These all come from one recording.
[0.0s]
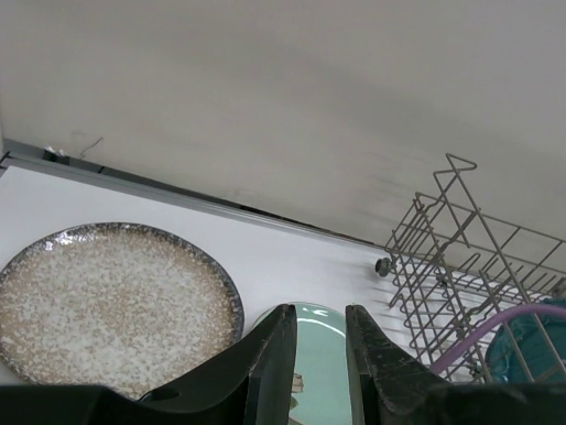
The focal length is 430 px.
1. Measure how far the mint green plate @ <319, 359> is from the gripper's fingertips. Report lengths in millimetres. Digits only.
447
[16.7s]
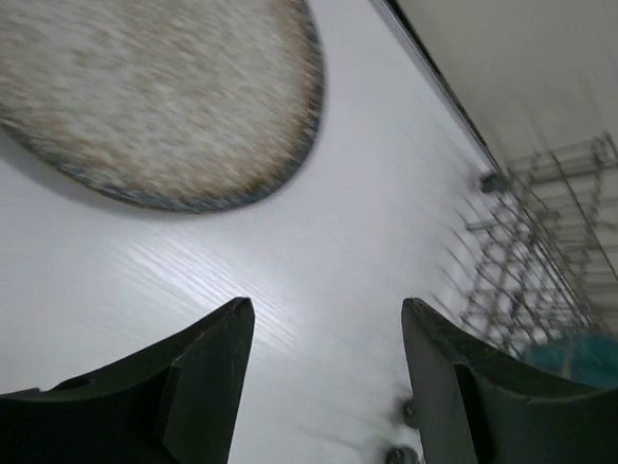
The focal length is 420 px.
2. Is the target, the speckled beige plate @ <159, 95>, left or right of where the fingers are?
left
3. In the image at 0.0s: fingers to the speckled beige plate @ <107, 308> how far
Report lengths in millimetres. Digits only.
443
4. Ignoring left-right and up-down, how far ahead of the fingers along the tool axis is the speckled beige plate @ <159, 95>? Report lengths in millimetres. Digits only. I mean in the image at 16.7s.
190
